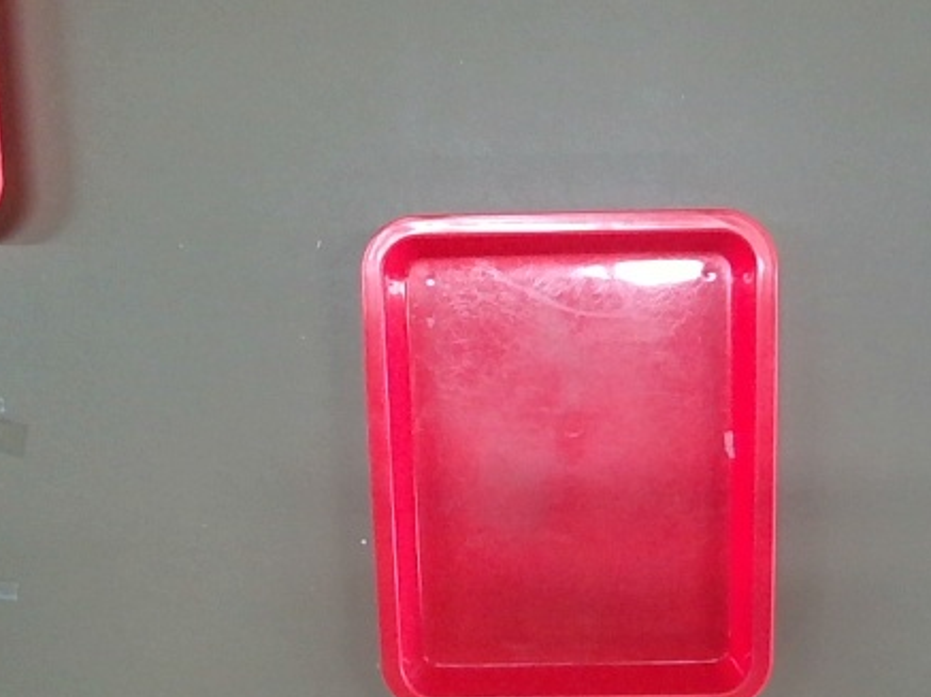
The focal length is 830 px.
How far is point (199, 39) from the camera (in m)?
0.536
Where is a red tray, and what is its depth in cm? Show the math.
Location: (572, 369)
Edge pixels: (374, 465), (774, 460)
Apparent size = sqrt((774 - 374)^2 + (465 - 460)^2) = 400 px
True size: about 26.4 cm
Depth = focal length * true size / apparent size = 830 * 26.4 / 400 = 54.8 cm
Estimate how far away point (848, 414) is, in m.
0.564
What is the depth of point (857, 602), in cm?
58.1
